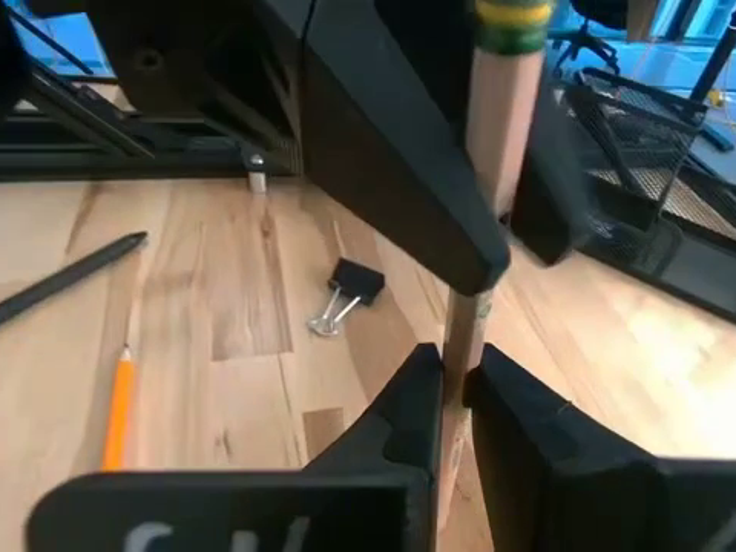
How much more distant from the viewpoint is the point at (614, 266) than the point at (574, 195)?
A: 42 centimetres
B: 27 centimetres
B

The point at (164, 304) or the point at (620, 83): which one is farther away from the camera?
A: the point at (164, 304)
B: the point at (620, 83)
B

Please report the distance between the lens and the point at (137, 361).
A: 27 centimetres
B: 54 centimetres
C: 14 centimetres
A

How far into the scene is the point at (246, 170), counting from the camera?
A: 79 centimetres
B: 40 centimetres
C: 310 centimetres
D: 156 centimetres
B

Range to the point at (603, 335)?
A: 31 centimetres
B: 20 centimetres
A

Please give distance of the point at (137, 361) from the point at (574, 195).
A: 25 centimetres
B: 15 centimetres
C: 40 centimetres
A

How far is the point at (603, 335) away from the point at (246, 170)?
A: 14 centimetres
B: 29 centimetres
B

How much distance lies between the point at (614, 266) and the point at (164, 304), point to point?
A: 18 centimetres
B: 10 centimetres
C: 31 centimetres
C

